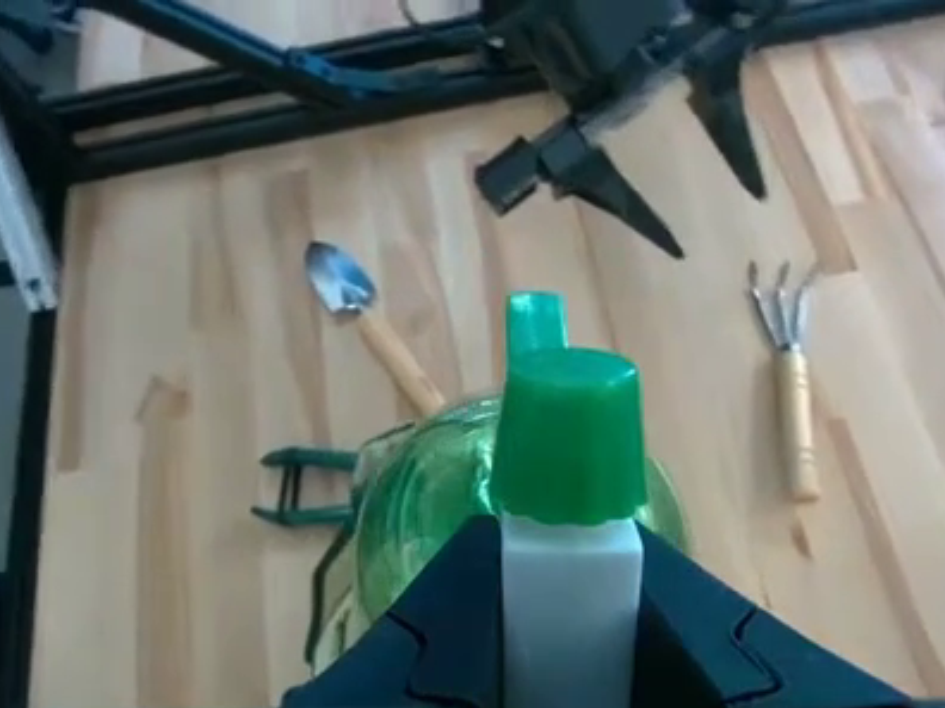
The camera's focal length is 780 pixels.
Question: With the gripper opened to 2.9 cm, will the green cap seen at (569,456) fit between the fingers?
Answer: Yes

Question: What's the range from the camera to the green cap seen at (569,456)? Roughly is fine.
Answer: Around 8 cm

